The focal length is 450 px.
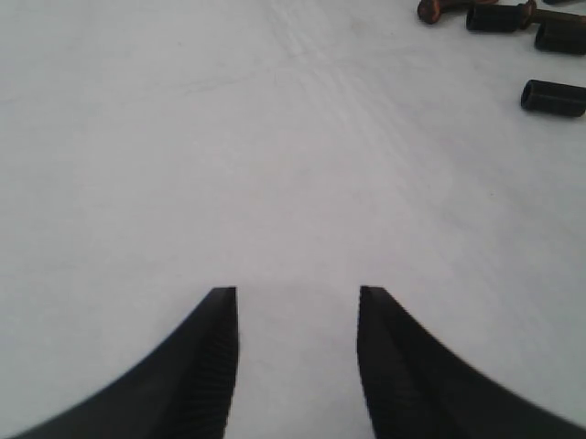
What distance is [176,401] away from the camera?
0.223 ft

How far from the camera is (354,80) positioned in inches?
11.72

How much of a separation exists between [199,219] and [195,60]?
130 mm

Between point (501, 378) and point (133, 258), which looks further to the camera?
point (133, 258)

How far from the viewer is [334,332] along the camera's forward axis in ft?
0.640

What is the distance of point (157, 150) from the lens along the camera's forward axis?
0.844 ft

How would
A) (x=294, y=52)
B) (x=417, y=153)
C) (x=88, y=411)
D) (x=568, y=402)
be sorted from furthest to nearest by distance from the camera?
1. (x=294, y=52)
2. (x=417, y=153)
3. (x=568, y=402)
4. (x=88, y=411)

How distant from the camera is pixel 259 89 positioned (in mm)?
291

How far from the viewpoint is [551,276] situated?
0.212 metres

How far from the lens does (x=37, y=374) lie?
0.601ft

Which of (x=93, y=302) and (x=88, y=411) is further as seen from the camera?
(x=93, y=302)

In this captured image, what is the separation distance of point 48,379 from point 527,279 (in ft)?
0.692

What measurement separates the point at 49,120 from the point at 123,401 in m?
0.247

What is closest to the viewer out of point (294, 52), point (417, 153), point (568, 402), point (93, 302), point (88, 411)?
point (88, 411)

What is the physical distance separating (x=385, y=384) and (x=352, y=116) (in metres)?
0.205

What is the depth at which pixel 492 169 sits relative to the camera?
25.2 cm

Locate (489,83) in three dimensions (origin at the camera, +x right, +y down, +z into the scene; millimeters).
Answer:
(127, -76, 297)

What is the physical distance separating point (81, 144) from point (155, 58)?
8.5 cm

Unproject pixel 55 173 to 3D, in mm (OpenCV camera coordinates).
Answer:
(-128, -14, 246)

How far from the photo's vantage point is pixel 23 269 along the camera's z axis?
0.211m

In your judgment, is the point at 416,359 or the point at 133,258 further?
the point at 133,258

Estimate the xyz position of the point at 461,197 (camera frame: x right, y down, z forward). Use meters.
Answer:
(0.089, -0.001, 0.240)

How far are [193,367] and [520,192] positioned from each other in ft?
0.711
